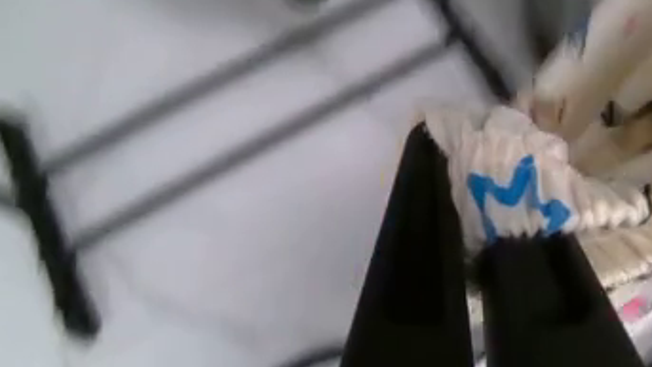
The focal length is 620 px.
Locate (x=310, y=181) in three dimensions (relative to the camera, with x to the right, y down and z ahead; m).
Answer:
(-0.020, -0.004, 0.961)

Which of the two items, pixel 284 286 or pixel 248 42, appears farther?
pixel 248 42

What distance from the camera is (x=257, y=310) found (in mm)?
912

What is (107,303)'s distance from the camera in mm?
953

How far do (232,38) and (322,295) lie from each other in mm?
467

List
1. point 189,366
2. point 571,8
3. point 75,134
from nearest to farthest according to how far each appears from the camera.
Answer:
point 571,8
point 189,366
point 75,134

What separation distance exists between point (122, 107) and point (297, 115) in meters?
0.293

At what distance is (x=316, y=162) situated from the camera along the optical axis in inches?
38.20

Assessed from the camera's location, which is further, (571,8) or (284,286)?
(284,286)

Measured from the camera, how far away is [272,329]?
0.899 m

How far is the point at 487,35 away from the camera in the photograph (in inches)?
39.27

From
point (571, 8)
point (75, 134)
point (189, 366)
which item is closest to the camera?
point (571, 8)

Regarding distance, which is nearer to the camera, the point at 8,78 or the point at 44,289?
the point at 44,289

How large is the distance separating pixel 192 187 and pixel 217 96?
0.520 ft

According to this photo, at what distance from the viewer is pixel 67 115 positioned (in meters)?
1.074

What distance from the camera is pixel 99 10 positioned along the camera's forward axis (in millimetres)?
1135

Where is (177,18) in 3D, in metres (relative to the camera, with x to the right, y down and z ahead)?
(-0.255, -0.290, 1.106)

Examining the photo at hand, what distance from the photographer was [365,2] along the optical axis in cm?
105.2

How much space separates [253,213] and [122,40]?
406 millimetres

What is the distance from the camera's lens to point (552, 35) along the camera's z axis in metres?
0.817

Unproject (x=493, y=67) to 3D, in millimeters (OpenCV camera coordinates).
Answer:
(265, -184, 951)

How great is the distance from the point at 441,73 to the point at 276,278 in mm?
412

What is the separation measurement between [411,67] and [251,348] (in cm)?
49.4
